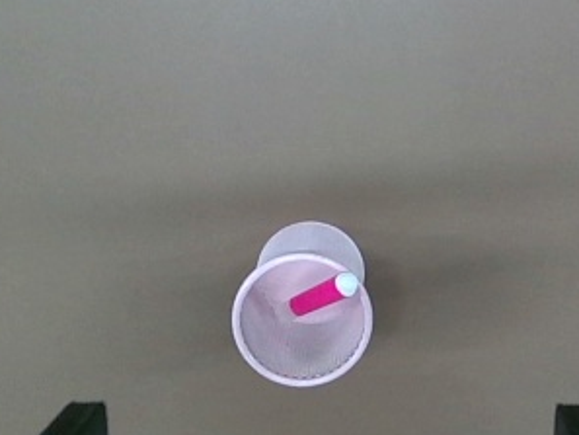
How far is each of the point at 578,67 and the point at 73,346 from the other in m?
0.441

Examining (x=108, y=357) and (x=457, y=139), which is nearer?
(x=457, y=139)

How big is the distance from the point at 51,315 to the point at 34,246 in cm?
5.5

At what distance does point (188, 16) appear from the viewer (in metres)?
0.549

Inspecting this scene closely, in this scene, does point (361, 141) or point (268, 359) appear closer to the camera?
point (268, 359)

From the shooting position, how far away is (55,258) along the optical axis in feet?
1.977

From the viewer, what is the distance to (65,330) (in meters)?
0.617

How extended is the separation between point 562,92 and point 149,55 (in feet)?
1.008

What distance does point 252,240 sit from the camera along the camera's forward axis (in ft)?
1.928

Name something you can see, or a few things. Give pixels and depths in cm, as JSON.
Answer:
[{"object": "cup", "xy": [277, 340], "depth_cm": 54.6}]

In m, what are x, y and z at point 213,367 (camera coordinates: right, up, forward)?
(-0.057, -0.115, 0.616)

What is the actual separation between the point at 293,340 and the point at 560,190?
9.01 inches

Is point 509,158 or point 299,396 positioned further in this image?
point 299,396

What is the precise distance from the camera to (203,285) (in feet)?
1.967

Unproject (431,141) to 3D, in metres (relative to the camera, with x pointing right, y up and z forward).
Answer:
(0.107, 0.057, 0.558)

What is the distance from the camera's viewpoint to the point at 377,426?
619 mm

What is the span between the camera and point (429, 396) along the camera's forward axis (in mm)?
609

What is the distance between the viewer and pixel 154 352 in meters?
0.616
